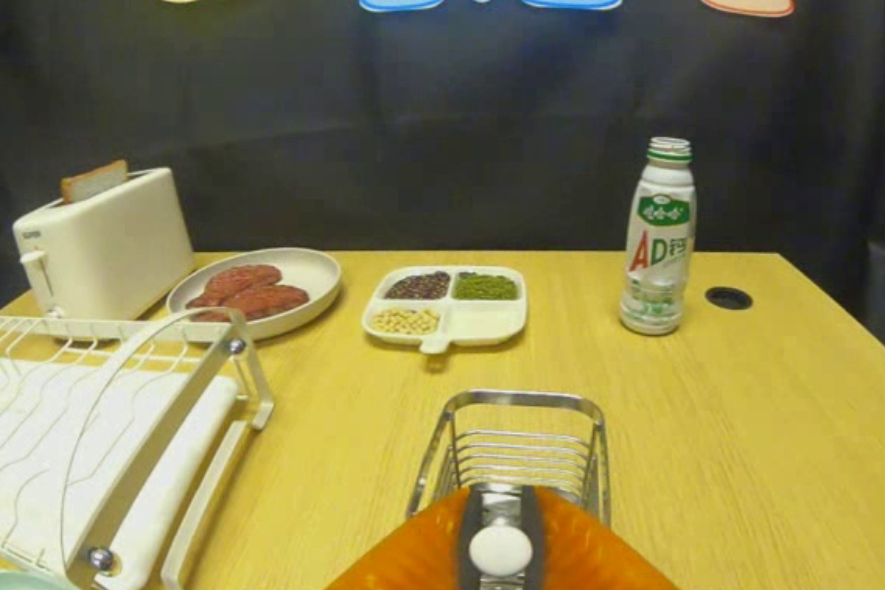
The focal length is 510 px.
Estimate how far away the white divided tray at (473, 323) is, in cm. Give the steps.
Physical size ≈ 16.7 cm
Opposite edges: (364, 309), (528, 309)
Size in pixels = 528 - 364 = 164 px
Depth = focal length × physical size / size in pixels = 510 × 16.7 / 164 = 51.9 cm
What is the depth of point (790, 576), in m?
0.206
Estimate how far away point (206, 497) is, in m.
0.252
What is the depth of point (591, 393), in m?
0.394
